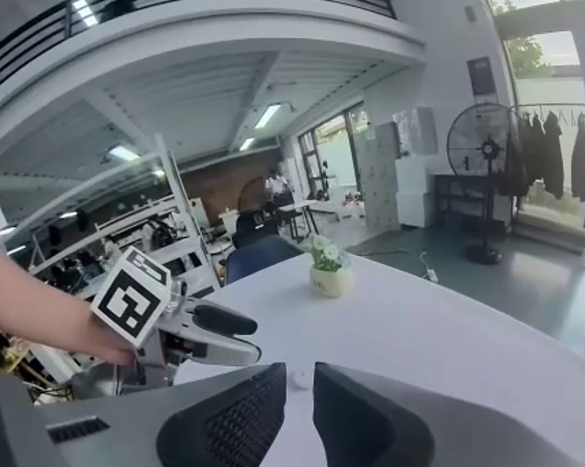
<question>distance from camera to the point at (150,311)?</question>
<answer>I'd estimate 0.6 ft.</answer>
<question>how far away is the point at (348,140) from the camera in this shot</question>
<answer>The camera is 16.0 ft from the point at (348,140).</answer>
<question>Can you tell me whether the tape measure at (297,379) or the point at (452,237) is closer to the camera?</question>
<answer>The tape measure at (297,379) is closer.</answer>
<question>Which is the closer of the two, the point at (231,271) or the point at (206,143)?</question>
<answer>Should be the point at (231,271).</answer>
